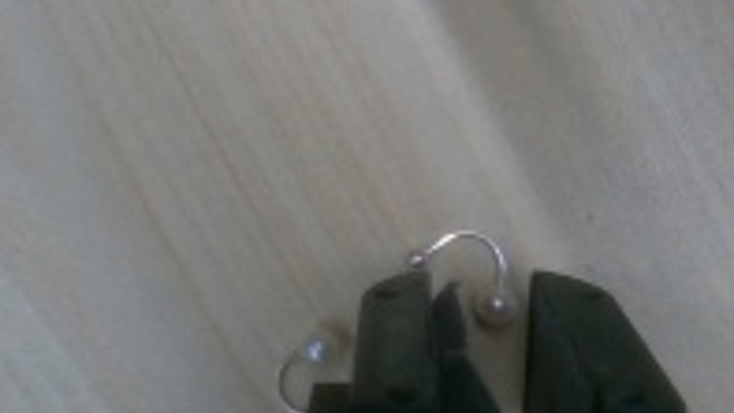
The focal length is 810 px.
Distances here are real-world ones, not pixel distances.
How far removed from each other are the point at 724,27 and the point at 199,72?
0.230 ft

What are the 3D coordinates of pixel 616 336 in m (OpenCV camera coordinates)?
(0.025, 0.013, 0.078)

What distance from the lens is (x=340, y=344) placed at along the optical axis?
0.113 meters

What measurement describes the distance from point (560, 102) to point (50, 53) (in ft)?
0.223

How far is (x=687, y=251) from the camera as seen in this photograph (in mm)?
110

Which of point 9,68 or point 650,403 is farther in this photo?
point 9,68

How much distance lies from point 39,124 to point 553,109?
0.069m

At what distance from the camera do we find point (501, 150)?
0.110m

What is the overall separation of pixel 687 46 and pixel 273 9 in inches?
2.17

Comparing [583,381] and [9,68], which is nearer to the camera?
[583,381]

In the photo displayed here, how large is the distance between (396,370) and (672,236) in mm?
54

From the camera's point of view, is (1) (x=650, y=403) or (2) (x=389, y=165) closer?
(1) (x=650, y=403)

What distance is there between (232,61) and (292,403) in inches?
1.87

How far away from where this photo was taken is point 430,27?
4.30 inches

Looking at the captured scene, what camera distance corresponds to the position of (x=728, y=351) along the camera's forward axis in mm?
111

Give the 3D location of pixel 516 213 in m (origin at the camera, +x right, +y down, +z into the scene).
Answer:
(0.021, 0.001, 0.111)

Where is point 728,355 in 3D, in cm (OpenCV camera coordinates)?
(5.1, 2.1, 11.1)

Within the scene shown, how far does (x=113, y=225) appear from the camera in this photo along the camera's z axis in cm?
11.2

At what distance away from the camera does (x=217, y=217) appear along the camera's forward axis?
0.112 m

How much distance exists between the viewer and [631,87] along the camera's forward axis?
0.109 meters

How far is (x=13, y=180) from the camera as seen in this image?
0.112 metres
